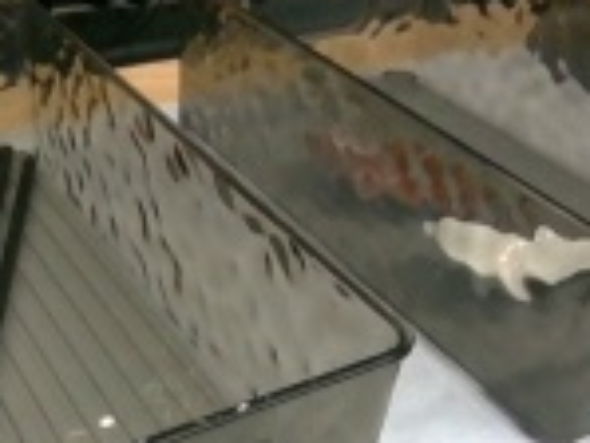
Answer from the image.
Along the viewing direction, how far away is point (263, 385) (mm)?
Roughly 261 mm
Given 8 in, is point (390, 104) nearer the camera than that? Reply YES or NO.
NO
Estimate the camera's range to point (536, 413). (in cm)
Roughly 28.3 cm
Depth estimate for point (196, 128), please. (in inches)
Roughly 17.0 in
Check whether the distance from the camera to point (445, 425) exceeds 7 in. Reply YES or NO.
YES
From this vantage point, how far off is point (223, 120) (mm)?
Roughly 406 mm
